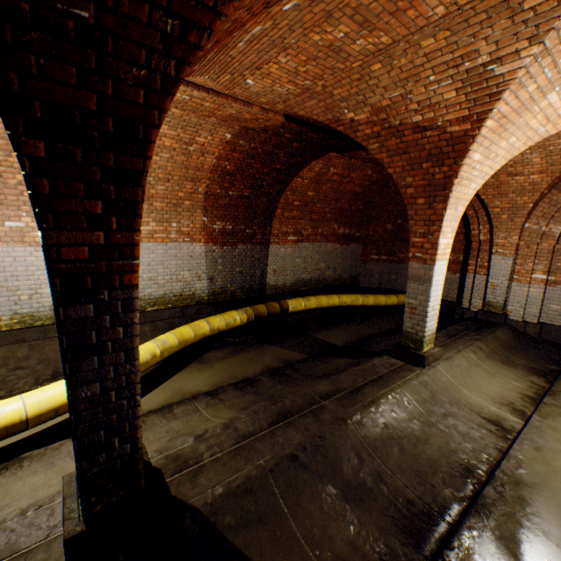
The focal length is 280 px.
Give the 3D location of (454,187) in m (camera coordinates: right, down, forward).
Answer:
(2.63, -1.41, 4.24)

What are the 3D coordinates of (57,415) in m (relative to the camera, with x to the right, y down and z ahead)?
(-2.80, 1.70, 3.52)

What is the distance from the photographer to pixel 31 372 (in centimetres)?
490

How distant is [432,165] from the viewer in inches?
168

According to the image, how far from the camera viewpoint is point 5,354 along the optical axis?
5.07m

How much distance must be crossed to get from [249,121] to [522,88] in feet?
13.1

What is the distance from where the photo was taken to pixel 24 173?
4.80 feet

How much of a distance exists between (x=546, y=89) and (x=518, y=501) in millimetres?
4722

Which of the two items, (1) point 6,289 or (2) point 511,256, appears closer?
(1) point 6,289

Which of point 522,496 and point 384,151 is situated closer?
point 522,496

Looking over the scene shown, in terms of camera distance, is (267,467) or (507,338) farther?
(507,338)

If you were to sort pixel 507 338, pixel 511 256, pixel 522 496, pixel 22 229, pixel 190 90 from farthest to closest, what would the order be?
pixel 511 256, pixel 507 338, pixel 22 229, pixel 190 90, pixel 522 496

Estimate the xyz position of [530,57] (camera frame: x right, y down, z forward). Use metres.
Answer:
(2.49, -2.22, 2.79)

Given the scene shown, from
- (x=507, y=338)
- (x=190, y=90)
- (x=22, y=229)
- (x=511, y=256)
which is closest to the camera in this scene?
(x=190, y=90)

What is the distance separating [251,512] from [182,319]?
5.28 meters

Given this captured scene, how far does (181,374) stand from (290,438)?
2957 millimetres

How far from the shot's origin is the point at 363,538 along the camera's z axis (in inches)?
96.7

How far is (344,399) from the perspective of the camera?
3.93m

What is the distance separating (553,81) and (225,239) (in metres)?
6.58

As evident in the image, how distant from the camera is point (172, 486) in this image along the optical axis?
253cm

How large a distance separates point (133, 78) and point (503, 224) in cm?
899

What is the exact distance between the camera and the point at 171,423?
3.76 metres

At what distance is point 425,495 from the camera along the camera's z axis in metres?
2.90
